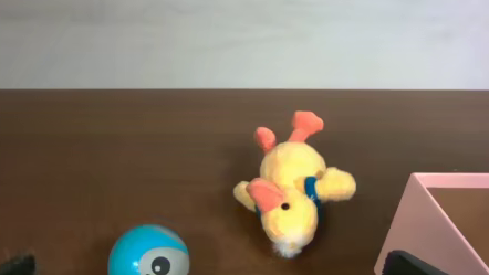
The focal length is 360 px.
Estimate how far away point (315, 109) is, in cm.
56.2
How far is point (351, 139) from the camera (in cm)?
48.8
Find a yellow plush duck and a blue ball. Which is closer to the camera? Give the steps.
Yellow plush duck: at (298, 183), depth ~ 32.7 cm
Blue ball: at (148, 261), depth ~ 24.0 cm
Comparison: 24.0 < 32.7
Closer: blue ball
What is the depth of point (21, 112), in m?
0.53
